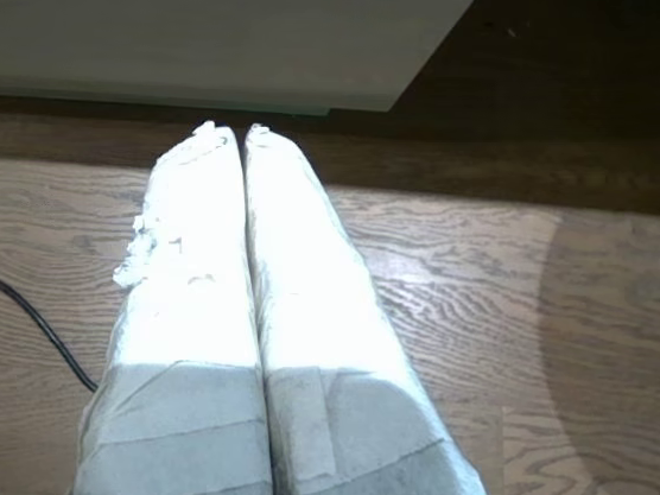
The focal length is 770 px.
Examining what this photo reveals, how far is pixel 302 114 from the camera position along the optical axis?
2.968 feet

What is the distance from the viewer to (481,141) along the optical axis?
95.6cm

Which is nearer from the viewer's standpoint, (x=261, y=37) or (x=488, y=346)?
(x=261, y=37)

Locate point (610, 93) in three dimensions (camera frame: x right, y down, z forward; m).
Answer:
(0.334, -0.191, 1.002)

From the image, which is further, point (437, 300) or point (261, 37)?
point (437, 300)

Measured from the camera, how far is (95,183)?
855 mm

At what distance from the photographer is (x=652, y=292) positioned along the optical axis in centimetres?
96.0

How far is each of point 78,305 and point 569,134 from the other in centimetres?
61.8

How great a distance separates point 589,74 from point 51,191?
0.673 m

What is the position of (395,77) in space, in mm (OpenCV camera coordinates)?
(59, -164, 748)

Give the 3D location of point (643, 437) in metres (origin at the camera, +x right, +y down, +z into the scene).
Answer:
(0.333, 0.205, 0.924)

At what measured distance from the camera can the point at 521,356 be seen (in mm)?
914

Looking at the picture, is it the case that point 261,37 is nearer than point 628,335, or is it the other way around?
point 261,37

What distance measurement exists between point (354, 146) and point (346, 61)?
21.6 centimetres

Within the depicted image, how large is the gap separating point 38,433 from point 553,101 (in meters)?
0.722

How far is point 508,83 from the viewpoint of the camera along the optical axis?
979 mm

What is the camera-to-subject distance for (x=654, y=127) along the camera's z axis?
3.296 feet

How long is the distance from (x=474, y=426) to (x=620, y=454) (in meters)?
0.161

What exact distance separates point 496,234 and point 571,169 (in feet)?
0.414

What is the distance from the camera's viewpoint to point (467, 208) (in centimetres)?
93.6

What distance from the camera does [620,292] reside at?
953mm
